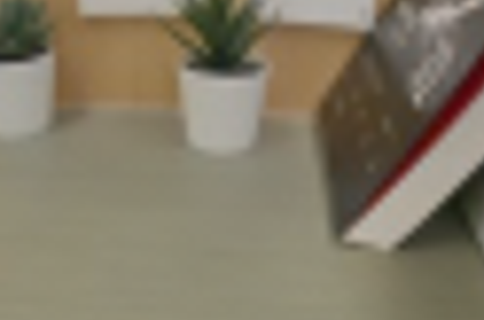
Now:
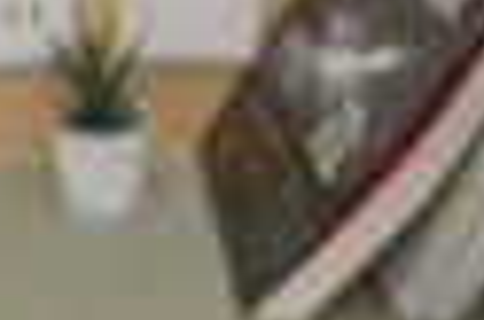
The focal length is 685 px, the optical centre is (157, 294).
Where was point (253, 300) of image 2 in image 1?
[345, 223]
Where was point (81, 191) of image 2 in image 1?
[202, 131]
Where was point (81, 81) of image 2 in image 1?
[208, 26]
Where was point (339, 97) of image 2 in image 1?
[435, 41]
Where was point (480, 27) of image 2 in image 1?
out of view
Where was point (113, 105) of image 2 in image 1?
[234, 49]
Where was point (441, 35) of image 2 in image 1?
out of view
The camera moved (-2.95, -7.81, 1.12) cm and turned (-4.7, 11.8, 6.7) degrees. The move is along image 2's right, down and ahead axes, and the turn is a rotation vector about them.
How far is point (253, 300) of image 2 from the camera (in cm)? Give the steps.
Same point in image 1: (345, 223)
Lens distortion: too large to triangulate
Depth ≈ 35.5 cm
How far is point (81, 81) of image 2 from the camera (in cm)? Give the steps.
Same point in image 1: (208, 26)
Lens distortion: too large to triangulate
Depth ≈ 38.8 cm
